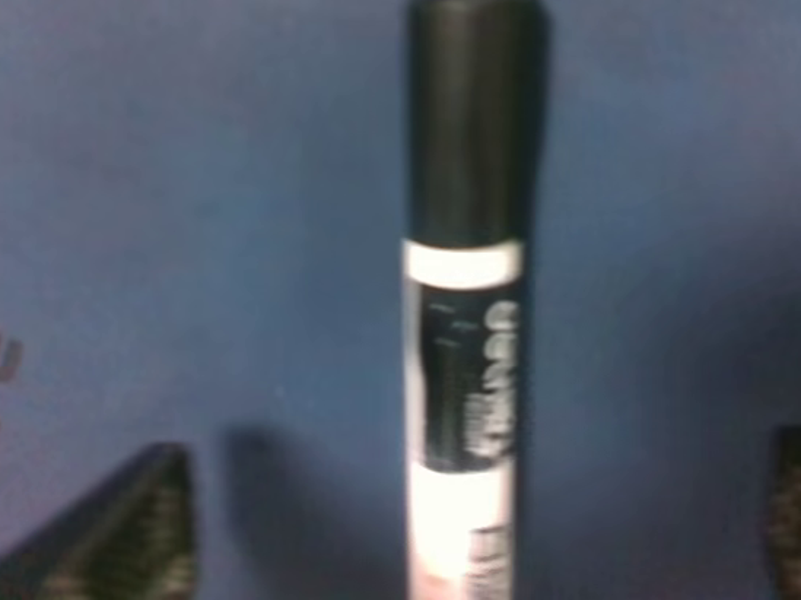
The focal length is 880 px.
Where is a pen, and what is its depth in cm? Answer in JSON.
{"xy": [476, 41], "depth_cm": 10.5}
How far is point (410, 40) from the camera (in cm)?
10.9
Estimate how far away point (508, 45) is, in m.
0.11
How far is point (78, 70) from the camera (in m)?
0.12
